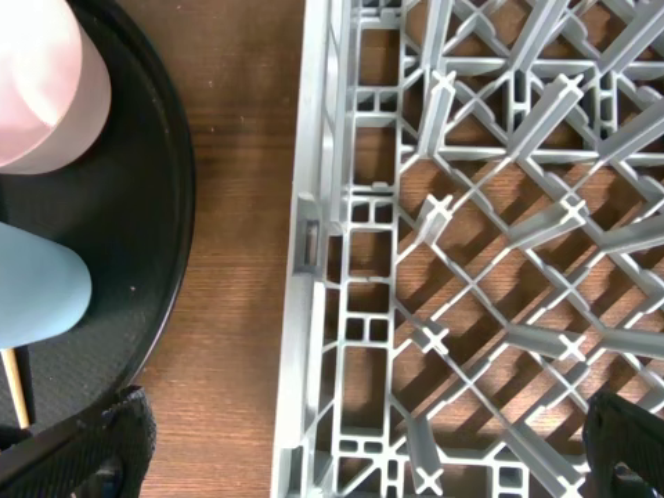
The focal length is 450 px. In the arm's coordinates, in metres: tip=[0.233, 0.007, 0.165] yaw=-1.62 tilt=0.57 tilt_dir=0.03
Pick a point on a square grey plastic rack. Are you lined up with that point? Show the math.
Square grey plastic rack: pixel (549, 233)
Going straight down, the gripper lands at: (377, 349)
Error right in the picture ≈ 0.077 m
Error up in the picture ≈ 0.056 m
Picture right, in the arm's axes = (cos(yaw), sin(yaw)) = (cos(-1.62), sin(-1.62)) = (-0.049, -0.999)
Picture up, in the arm's axes = (-sin(yaw), cos(yaw)) = (0.999, -0.049)
Move = error right · picture right + error up · picture up = 0.077 · (-0.049, -0.999) + 0.056 · (0.999, -0.049) = (0.052, -0.080) m
New position = tip + move = (0.233, 0.007) + (0.052, -0.080) = (0.285, -0.073) m
Length of the move = √(0.052² + (-0.080)²) = 0.095 m
Lined up (within 0.02 m)? 0.095 ≥ 0.02, so no
